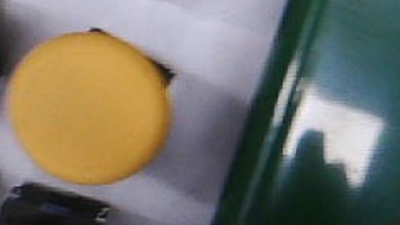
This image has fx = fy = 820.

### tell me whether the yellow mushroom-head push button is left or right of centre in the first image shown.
left

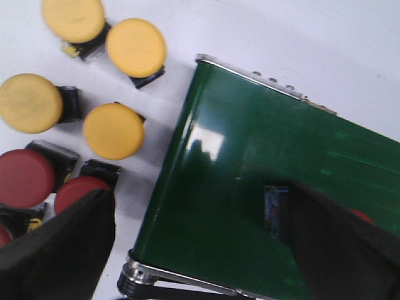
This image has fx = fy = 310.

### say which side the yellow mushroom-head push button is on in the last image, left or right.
left

